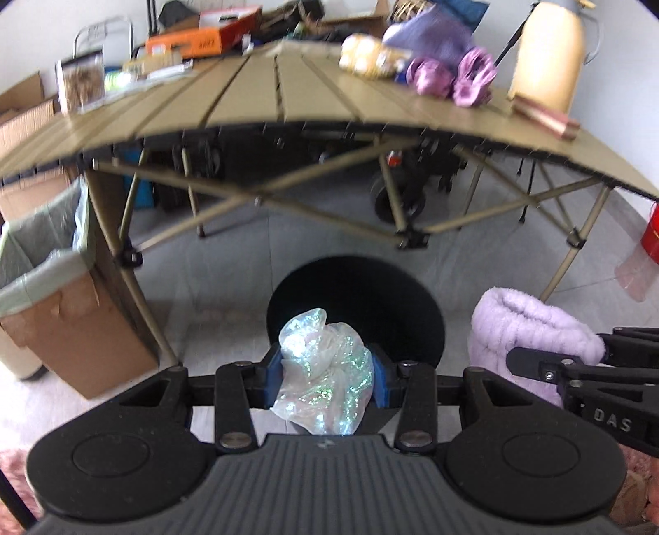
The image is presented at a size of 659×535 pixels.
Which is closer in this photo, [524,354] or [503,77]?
[524,354]

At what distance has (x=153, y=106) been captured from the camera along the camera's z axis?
246 millimetres

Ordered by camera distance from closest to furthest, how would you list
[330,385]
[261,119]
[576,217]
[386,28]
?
1. [330,385]
2. [261,119]
3. [386,28]
4. [576,217]

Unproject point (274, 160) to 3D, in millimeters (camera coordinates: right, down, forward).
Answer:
(-225, -478, 1221)

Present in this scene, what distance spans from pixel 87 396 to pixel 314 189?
0.95 metres

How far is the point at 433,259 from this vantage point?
2.801 ft

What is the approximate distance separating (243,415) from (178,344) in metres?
0.63

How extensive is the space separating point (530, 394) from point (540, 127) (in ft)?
1.44

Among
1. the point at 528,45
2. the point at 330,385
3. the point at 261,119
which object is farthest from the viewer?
the point at 528,45

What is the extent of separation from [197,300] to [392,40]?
2.176 feet

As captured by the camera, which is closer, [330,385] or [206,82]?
[330,385]

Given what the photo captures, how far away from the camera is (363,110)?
229 millimetres

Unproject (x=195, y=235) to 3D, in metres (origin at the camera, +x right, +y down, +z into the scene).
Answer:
(-0.398, -0.118, 0.861)

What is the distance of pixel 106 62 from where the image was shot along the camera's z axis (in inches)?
30.73

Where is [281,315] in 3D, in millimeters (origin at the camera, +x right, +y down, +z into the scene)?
(-60, 53, 390)

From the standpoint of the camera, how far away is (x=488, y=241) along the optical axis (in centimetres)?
93.6

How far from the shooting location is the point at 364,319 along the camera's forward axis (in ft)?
1.67

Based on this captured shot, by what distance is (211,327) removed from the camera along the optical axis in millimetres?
646

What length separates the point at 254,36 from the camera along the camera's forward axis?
2.102ft

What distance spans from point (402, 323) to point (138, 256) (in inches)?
15.40

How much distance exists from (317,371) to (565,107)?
669 mm

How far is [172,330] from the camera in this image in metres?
0.63

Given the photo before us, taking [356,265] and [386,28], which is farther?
[386,28]
